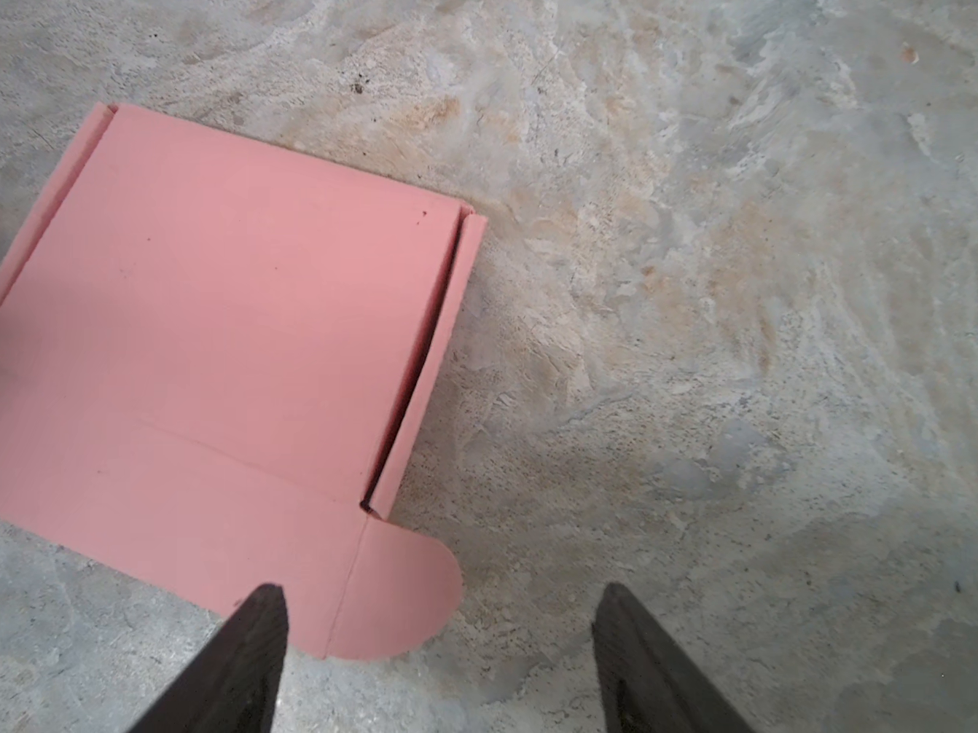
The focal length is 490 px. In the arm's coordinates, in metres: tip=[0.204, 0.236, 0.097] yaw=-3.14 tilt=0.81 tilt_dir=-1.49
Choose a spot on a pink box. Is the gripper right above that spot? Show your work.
Pink box: pixel (173, 403)
Where the gripper would land: (439, 582)
Offset right in the image ~ -0.085 m
Offset up in the image ~ 0.049 m
Image right, in the arm's axes = (cos(yaw), sin(yaw)) = (cos(-3.14), sin(-3.14)) = (-1.000, -0.002)
Image up, in the arm's axes = (-sin(yaw), cos(yaw)) = (0.002, -1.000)
Move = offset right * image right + offset up * image up = -0.085 * (-1.000, -0.002) + 0.049 * (0.002, -1.000) = (0.085, -0.049) m
Target = tip + move = (0.204, 0.236) + (0.085, -0.049) = (0.289, 0.187) m
Distance to move = sqrt(0.085**2 + (-0.049)**2) = 0.098 m
Lined up (within 0.02 m)? 0.098 >= 0.02, so no
